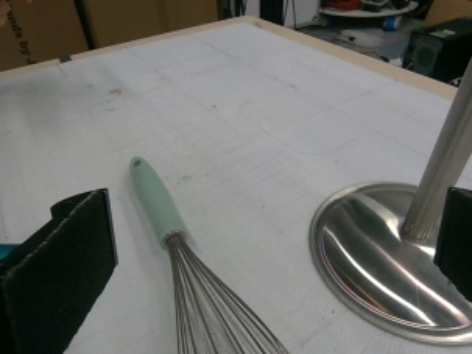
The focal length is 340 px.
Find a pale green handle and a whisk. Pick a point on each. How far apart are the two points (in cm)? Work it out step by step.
Pale green handle: at (159, 206), depth: about 26.2 cm
Whisk: at (228, 342), depth: about 20.4 cm
Offset across the image: about 9.6 cm
Depth offset = 26.2 - 20.4 = 5.8 cm
Straight-line distance = sqrt(offset across the image^2 + depth offset^2) = sqrt(9.6^2 + 5.8^2) = 11.2 cm
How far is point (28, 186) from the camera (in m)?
0.328
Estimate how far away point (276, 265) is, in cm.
24.4
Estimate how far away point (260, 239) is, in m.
0.264
